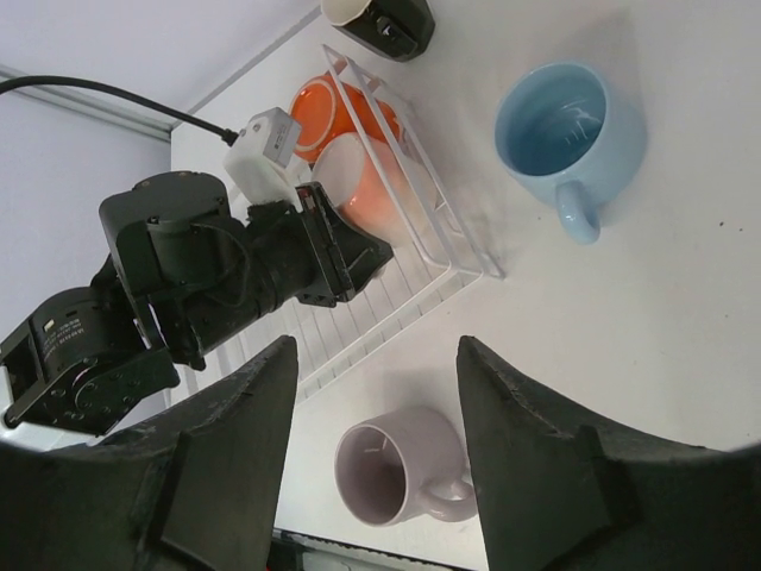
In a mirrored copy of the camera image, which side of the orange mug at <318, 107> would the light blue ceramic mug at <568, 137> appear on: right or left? left
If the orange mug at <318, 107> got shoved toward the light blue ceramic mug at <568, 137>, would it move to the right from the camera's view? yes
